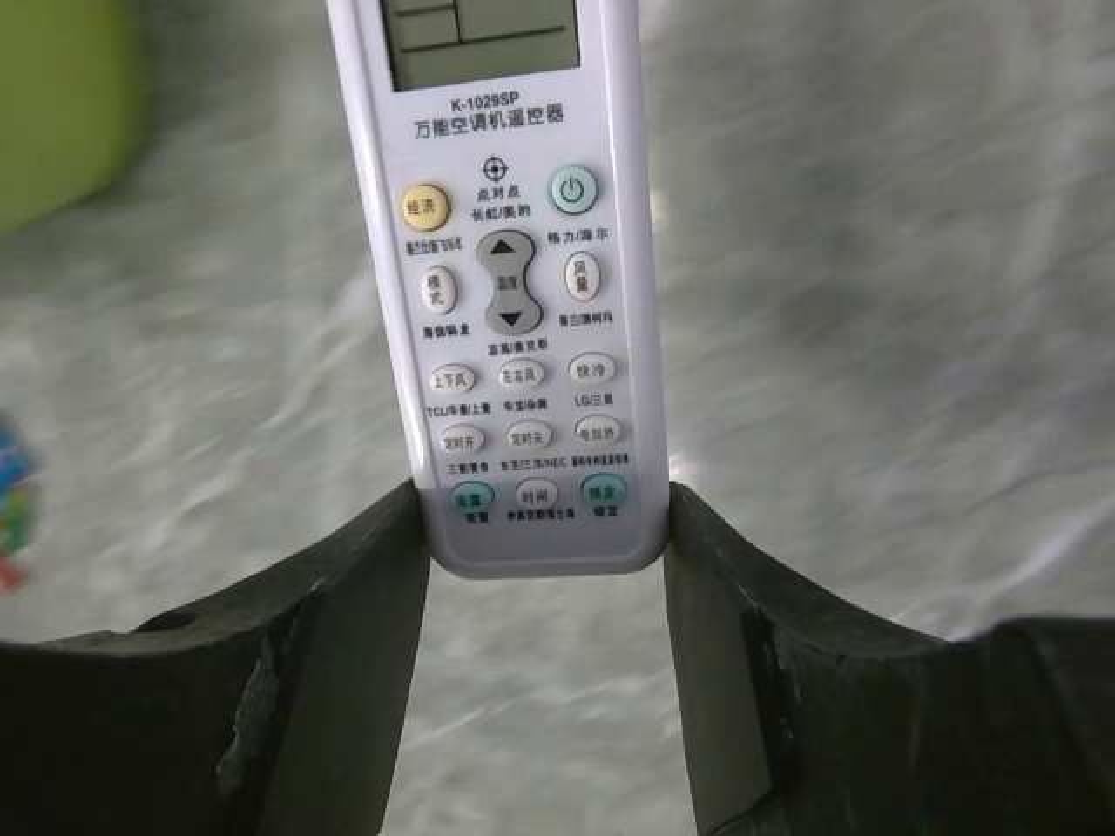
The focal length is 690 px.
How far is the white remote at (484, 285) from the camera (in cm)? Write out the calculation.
True size ≈ 4.8 cm
Edge pixels: (380, 293), (654, 274)
Size in the image = √((654 - 380)² + (293 - 274)²) = 275 px
Distance = focal length · true size / size in the image = 690 · 4.8 / 275 = 12.0 cm
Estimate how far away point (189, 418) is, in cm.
30.2
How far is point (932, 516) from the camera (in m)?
0.184
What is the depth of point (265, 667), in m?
0.070
